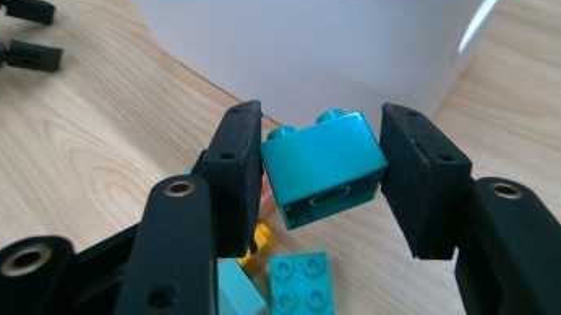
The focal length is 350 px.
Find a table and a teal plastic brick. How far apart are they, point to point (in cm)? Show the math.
Table: at (72, 137), depth: about 28.2 cm
Teal plastic brick: at (323, 164), depth: about 9.3 cm
Gap in the image plane: about 18.6 cm
Depth gap = 28.2 - 9.3 = 18.9 cm
Straight-line distance = sqrt(gap in the image plane^2 + depth gap^2) = sqrt(18.6^2 + 18.9^2) = 26.5 cm
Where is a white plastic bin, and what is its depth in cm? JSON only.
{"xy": [315, 23], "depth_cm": 14.6}
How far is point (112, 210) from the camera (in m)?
0.241
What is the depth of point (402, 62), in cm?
14.4
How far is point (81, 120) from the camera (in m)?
0.292
